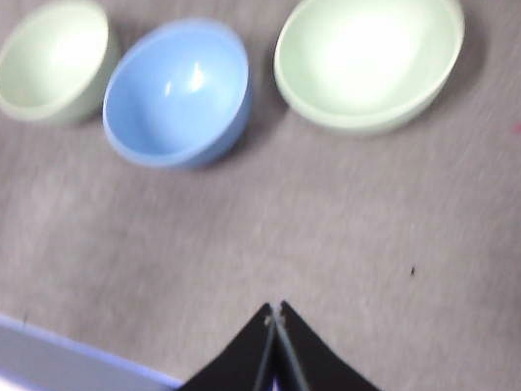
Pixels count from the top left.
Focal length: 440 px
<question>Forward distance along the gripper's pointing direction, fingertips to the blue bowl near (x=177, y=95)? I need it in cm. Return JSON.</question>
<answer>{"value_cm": 33.2}</answer>
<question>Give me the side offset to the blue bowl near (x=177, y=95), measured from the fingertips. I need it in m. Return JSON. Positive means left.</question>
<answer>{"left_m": 0.094}</answer>
